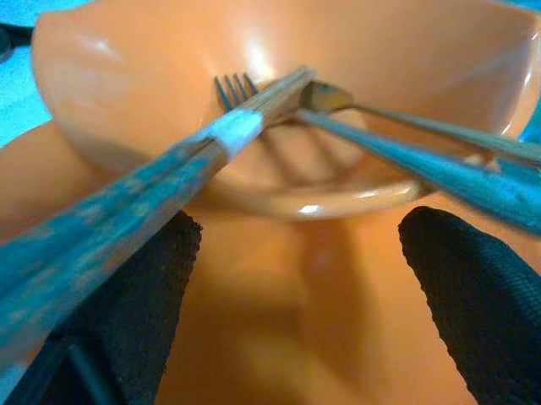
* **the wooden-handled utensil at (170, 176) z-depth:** 79mm.
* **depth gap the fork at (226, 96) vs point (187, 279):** 90mm.
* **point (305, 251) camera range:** 136mm.
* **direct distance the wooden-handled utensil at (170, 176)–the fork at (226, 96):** 113mm.
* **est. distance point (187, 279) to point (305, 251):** 58mm.
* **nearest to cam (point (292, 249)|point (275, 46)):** Point (292, 249).
